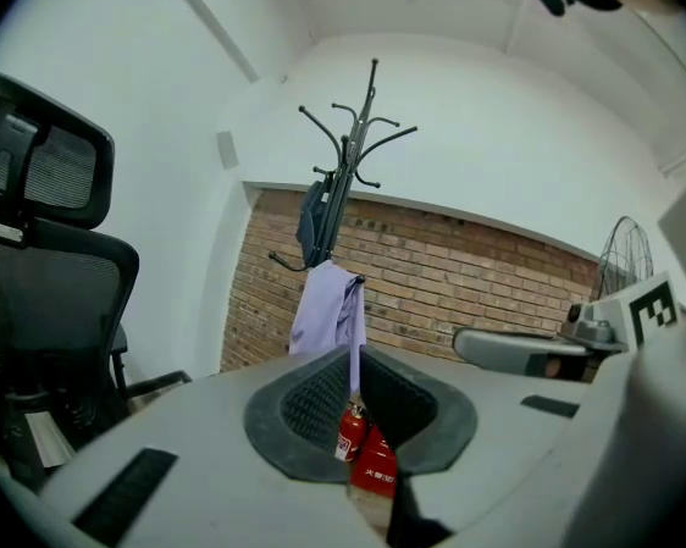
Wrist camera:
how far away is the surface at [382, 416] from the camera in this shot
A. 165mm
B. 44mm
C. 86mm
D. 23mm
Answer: C
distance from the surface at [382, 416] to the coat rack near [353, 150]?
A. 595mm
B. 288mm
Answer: A
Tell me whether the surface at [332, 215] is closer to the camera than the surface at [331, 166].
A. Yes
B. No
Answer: A
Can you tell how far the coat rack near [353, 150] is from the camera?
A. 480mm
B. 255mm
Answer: A
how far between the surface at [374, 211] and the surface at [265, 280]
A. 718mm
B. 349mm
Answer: A
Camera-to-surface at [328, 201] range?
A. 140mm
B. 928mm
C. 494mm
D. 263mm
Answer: C
